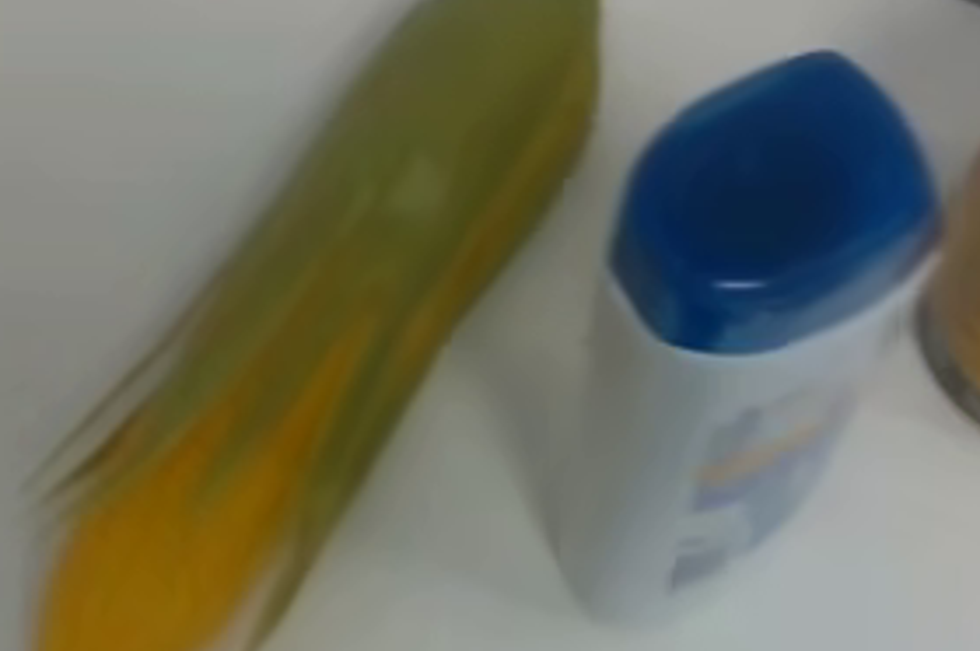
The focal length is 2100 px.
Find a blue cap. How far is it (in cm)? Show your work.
Position in the image: (782, 197)
Edges: (619, 285), (910, 140)
Size in pixels = √((910 − 619)² + (285 − 140)²) = 325 px
True size ≈ 4.5 cm
Distance from the camera = focal length × true size ÷ size in pixels = 2100 × 4.5 ÷ 325 = 29.1 cm
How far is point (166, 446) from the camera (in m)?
0.399
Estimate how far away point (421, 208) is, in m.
0.414
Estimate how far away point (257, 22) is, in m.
0.473
